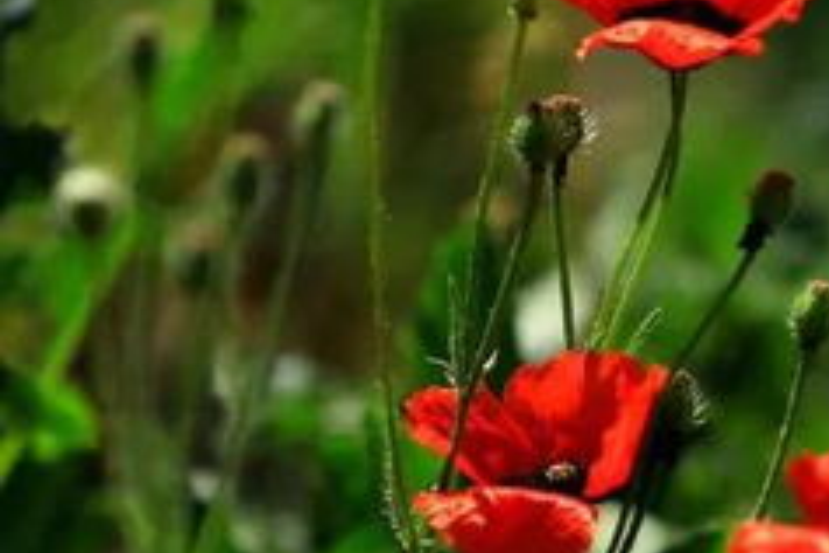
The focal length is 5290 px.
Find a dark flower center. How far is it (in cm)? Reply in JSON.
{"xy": [687, 15], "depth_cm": 90.1}
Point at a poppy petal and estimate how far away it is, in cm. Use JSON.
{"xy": [512, 530], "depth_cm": 84.0}
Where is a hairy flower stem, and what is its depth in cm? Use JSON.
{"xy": [379, 229], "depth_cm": 89.4}
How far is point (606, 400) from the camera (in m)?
0.869
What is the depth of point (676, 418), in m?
0.878
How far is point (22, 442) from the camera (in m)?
1.079
